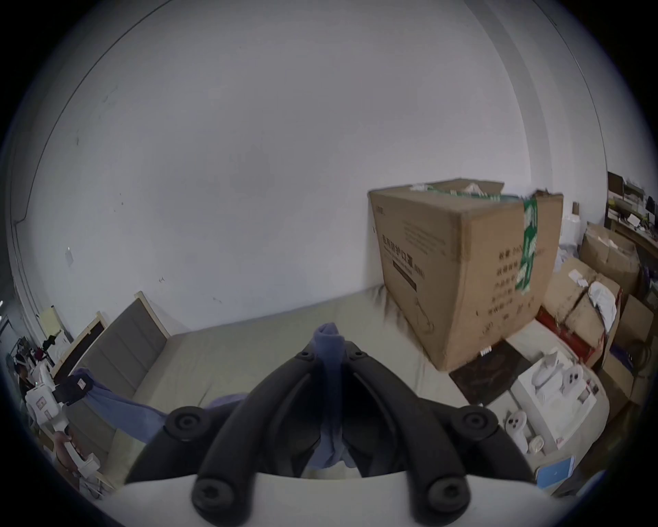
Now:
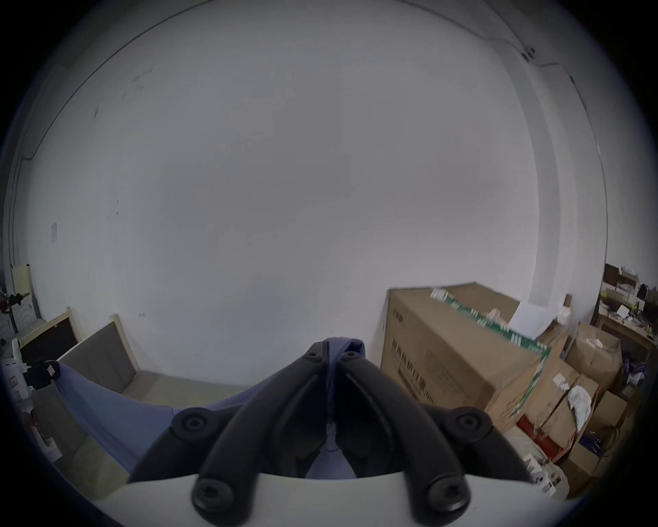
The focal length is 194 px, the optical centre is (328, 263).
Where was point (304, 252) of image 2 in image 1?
[280, 174]
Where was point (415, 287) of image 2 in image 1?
[396, 186]
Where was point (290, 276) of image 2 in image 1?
[273, 198]
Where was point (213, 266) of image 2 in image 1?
[208, 210]
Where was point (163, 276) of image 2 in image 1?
[169, 237]
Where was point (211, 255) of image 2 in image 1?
[204, 202]
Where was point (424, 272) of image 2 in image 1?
[401, 171]
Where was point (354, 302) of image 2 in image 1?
[338, 210]
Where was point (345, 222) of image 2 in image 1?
[310, 139]
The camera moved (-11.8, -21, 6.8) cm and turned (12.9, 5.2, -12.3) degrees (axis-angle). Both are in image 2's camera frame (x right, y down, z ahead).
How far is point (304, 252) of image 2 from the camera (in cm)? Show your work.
Same point in image 1: (280, 174)
Lens distortion: too large to triangulate
Depth ≈ 76.3 cm
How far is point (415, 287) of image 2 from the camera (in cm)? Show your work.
Same point in image 1: (396, 186)
Lens distortion: too large to triangulate
Depth ≈ 85.8 cm
